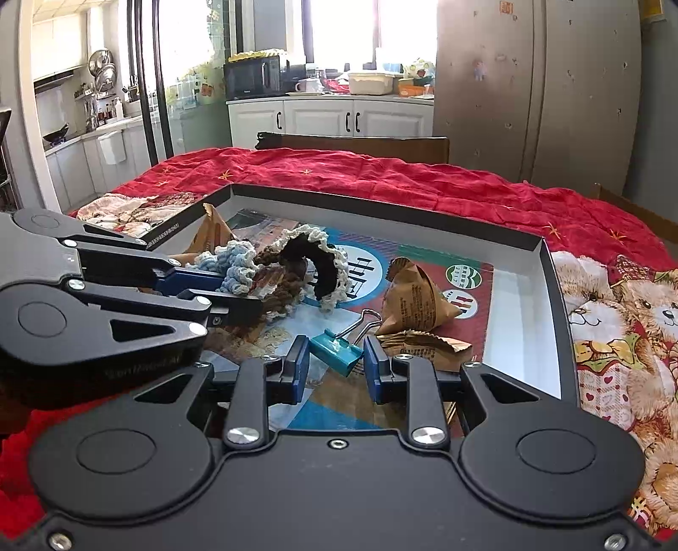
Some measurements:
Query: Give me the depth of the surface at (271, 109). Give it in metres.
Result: 1.73 meters
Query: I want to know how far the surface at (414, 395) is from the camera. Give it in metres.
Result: 0.07 meters
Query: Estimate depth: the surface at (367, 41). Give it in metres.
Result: 1.70 meters
